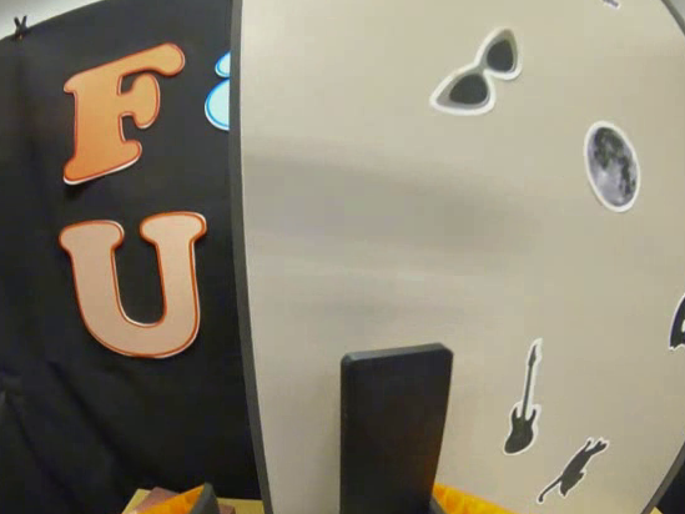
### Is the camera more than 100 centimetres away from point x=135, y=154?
No

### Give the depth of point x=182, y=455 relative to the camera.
69.8 centimetres

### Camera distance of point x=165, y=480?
70.2 centimetres

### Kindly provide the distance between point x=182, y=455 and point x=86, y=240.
53.3 centimetres

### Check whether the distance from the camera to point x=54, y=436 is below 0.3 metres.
No

